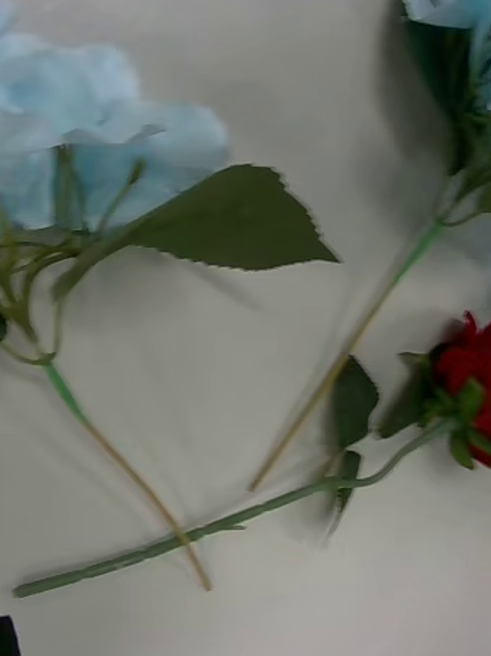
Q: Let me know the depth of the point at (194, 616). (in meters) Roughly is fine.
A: 0.32
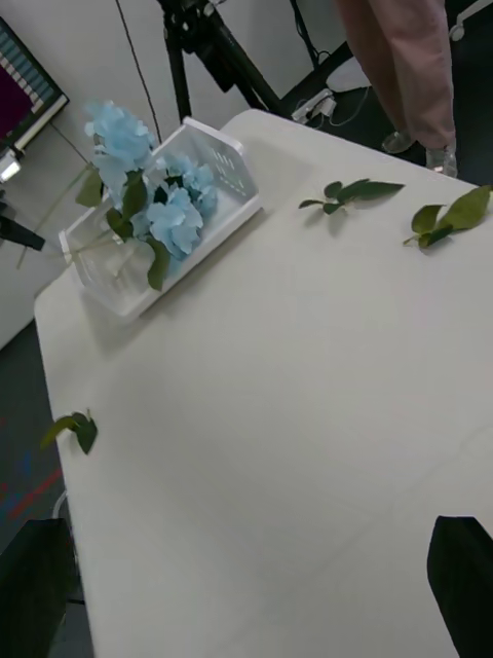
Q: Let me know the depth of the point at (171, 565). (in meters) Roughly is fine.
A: 0.46
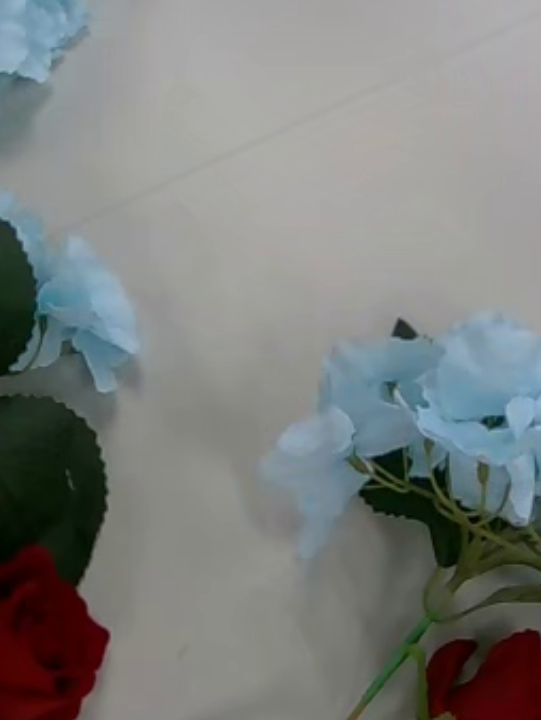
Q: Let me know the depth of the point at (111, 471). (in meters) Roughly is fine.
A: 0.38
